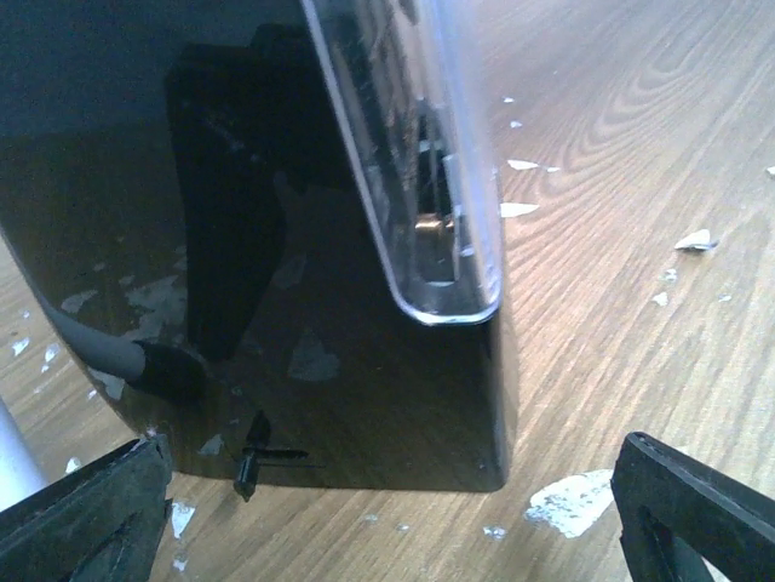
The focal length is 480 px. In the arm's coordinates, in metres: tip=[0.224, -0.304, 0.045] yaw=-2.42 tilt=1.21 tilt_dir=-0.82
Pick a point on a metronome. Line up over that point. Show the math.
Metronome: pixel (351, 400)
Where the gripper would land: (403, 526)
Offset right in the picture ≈ -0.008 m
Offset up in the picture ≈ 0.012 m
Picture right, in the arm's axes = (cos(yaw), sin(yaw)) = (cos(-2.42), sin(-2.42)) = (-0.751, -0.661)
Picture up, in the arm's axes = (-sin(yaw), cos(yaw)) = (0.661, -0.751)
Move = offset right * picture right + offset up * picture up = -0.008 * (-0.751, -0.661) + 0.012 * (0.661, -0.751) = (0.014, -0.004) m
New position = tip + move = (0.224, -0.304) + (0.014, -0.004) = (0.238, -0.308) m
Length of the move = sqrt(0.014^2 + (-0.004)^2) = 0.015 m
Already lined up (within 0.02 m)? 0.015 < 0.02, so yes
